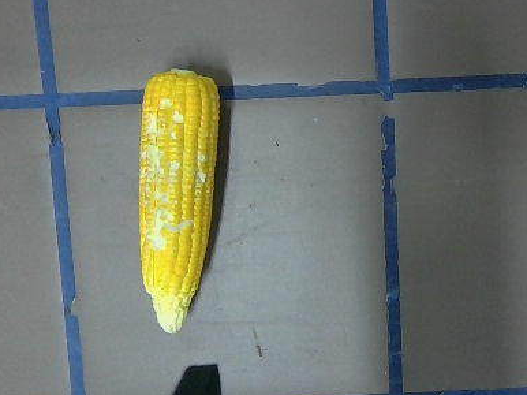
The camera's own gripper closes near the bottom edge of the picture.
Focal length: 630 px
Query: how far do I still have to push forward to be even with the corn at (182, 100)
A) 10.0 inches B) 5.6 inches
Result: A
Query: What's the planar correction from the current tool axis to the corn?
A) 5.1 inches to the right, 2.4 inches up B) 5.1 inches to the left, 2.4 inches down C) 5.1 inches to the right, 2.4 inches down D) 5.1 inches to the left, 2.4 inches up
Result: D
